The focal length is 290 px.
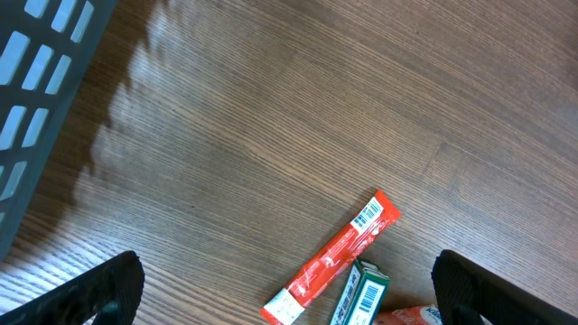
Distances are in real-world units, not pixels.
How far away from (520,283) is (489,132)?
6.58 inches

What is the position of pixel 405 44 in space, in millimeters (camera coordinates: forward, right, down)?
(269, 107, -110)

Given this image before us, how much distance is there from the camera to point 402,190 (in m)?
0.28

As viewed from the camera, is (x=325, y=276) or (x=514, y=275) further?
(x=514, y=275)

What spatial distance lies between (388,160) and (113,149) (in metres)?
0.24

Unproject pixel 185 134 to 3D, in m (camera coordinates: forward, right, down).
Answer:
(0.246, -0.087, -0.025)

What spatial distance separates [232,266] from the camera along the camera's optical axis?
26.0cm

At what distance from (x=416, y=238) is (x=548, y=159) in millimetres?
166

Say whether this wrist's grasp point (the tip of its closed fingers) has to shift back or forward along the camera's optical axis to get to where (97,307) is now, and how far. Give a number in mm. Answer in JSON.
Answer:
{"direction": "back", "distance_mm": 22}

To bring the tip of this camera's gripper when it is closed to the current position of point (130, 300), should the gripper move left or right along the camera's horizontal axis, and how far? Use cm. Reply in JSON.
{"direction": "left", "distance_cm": 4.8}

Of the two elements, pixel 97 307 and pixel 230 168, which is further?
pixel 230 168

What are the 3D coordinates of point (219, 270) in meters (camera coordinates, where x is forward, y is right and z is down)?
(0.259, -0.063, 0.095)

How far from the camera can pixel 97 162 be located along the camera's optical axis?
0.24m

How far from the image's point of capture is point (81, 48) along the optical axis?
19.7 cm

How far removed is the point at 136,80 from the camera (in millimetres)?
237

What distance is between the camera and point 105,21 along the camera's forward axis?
221mm

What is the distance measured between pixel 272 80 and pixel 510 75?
0.24 metres

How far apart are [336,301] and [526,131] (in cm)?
25.8

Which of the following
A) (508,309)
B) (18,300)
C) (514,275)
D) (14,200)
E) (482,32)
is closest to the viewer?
(508,309)

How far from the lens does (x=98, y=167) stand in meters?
0.24

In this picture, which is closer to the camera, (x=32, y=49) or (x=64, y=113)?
(x=32, y=49)

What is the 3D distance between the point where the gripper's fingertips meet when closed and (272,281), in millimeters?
188

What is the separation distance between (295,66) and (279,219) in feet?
0.45

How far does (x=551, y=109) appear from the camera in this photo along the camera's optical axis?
11.74 inches

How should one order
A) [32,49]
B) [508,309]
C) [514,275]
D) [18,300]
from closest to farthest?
[508,309] → [32,49] → [18,300] → [514,275]

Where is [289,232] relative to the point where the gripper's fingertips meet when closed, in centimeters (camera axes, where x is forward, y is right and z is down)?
(17.1, 0.1, 2.9)

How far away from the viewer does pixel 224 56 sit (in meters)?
0.25
